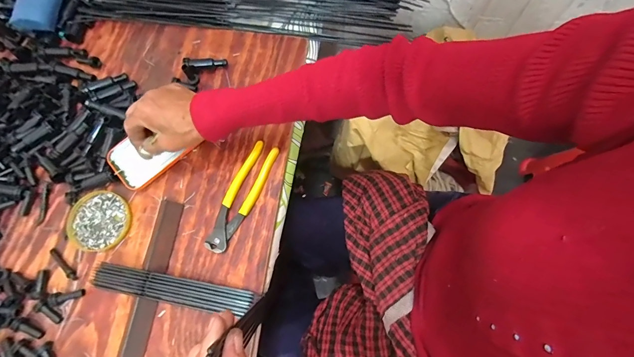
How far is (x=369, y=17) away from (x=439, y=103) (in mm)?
325

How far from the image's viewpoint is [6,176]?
1.509ft

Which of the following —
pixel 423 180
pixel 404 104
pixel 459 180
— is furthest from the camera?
pixel 459 180

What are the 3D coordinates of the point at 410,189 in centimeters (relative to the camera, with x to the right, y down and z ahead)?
(16.3, 1.9, 53.8)

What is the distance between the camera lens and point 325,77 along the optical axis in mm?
343

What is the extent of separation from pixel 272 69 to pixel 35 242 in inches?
17.10

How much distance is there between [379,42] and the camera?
1.808 ft

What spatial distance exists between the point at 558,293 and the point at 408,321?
1.040 ft

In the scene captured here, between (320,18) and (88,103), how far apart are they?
0.394 m

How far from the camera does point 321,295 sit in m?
1.175

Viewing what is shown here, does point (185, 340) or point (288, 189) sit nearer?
point (185, 340)

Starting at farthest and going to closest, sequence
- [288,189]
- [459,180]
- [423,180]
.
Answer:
[459,180]
[423,180]
[288,189]

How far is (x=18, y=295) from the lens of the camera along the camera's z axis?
42.0cm

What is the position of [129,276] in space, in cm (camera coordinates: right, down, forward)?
(-24.2, 12.7, 40.1)

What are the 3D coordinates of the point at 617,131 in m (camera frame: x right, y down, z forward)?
(0.166, -0.026, 0.171)

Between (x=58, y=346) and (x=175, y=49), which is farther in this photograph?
(x=175, y=49)

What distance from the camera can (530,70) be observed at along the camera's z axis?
0.214m

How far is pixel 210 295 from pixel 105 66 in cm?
41.7

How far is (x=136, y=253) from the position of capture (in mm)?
437

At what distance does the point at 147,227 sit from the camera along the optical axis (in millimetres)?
445

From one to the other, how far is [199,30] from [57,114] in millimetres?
262

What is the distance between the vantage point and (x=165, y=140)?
0.390 metres
